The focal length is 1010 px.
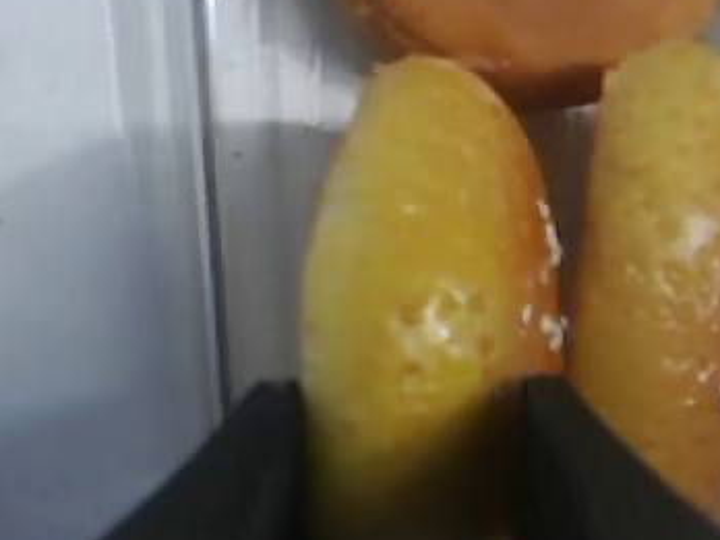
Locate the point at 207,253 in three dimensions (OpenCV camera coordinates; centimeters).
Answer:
(-2.7, -0.3, 18.4)

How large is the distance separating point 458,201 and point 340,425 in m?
0.029

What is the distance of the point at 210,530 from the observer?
83 millimetres

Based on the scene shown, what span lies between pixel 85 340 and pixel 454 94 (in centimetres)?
8.4

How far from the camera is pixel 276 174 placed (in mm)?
187

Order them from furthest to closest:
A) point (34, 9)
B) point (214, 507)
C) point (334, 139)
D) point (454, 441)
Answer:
point (334, 139) → point (34, 9) → point (454, 441) → point (214, 507)

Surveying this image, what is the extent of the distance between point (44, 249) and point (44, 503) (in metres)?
0.045

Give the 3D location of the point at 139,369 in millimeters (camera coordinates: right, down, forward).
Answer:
(-39, 18, 183)

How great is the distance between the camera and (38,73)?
16.8 cm

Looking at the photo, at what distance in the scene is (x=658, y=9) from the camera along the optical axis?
0.187m

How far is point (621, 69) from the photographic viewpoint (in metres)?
0.161

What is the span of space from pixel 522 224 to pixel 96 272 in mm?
86

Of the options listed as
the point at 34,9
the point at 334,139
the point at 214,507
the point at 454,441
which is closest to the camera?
the point at 214,507

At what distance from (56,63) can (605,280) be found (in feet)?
0.313

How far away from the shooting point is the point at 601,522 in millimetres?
84

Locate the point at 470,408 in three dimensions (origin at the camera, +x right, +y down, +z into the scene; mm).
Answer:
(12, 15, 109)

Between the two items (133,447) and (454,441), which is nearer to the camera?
(454,441)

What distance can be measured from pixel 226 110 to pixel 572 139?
67 mm

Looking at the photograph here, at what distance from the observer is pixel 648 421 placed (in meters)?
0.144

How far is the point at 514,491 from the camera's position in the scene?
0.377 feet

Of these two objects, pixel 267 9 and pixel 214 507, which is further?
pixel 267 9

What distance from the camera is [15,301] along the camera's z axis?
173 mm

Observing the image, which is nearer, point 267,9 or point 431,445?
point 431,445
